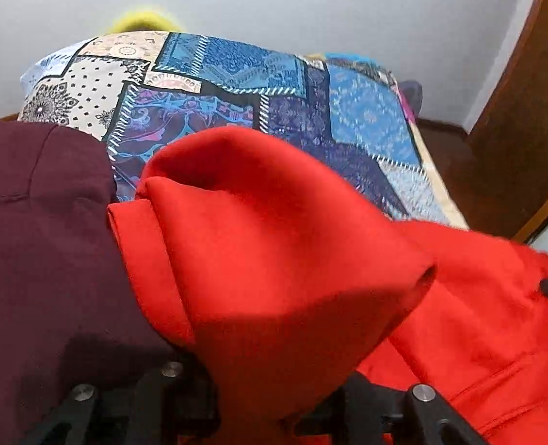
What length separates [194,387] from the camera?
7.0 centimetres

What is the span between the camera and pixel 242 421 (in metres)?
0.064

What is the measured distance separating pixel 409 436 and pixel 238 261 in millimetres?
66

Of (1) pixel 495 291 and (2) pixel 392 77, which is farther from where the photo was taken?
(2) pixel 392 77

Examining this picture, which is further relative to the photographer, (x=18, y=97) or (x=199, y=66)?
(x=18, y=97)

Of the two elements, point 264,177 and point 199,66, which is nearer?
point 264,177

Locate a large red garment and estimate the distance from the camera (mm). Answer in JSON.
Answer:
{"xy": [277, 256], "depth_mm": 76}

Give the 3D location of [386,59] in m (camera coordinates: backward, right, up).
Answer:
(-1.260, 0.572, 0.821)

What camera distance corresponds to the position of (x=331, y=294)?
62mm

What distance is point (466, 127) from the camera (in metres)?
1.746

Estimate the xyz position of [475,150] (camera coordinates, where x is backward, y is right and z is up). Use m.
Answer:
(-1.708, 1.419, 0.521)

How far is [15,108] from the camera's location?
86.1cm

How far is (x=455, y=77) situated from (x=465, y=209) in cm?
83.5

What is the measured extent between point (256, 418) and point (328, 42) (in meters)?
1.396

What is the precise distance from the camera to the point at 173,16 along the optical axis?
34.79 inches

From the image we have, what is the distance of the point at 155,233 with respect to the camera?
92 millimetres

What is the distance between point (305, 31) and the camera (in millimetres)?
1081

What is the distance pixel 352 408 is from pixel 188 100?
398mm
